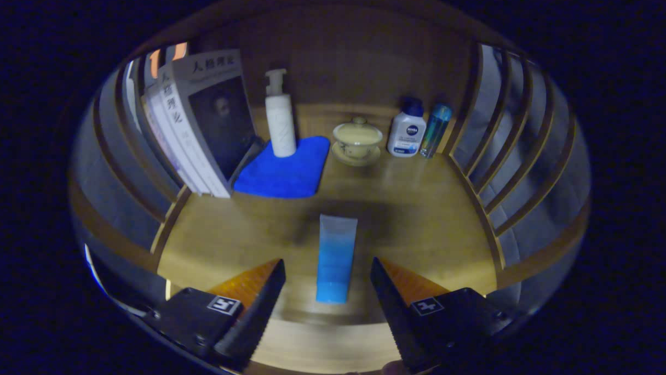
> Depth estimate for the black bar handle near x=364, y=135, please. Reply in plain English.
The camera can't see the black bar handle from here.
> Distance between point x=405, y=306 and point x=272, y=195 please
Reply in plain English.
Somewhere around 8.8 inches.
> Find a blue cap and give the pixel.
x=413, y=106
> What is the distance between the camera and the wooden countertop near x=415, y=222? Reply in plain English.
Depth: 8.3 inches.
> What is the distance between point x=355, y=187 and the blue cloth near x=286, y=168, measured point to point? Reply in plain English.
4.3 inches or so.
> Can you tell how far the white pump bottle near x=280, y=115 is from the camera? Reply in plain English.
Looks like 9.8 inches.
